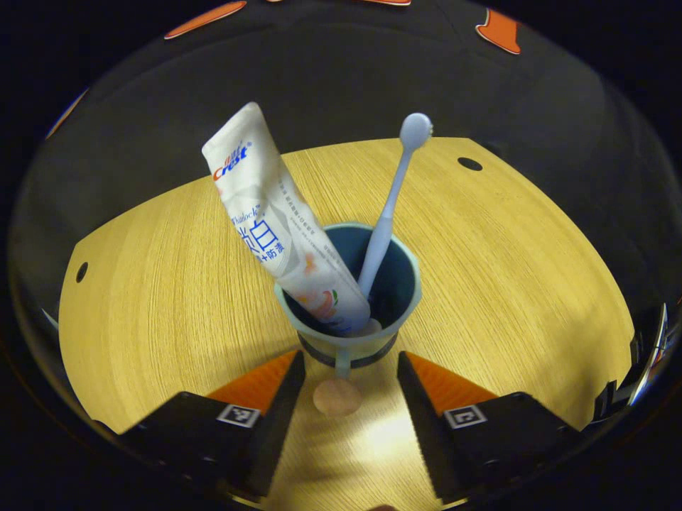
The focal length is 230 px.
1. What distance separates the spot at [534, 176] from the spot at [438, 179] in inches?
Roughly 14.9 in.
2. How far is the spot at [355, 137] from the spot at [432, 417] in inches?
Roughly 19.9 in.
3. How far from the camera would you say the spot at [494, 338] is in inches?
Roughly 7.9 in.
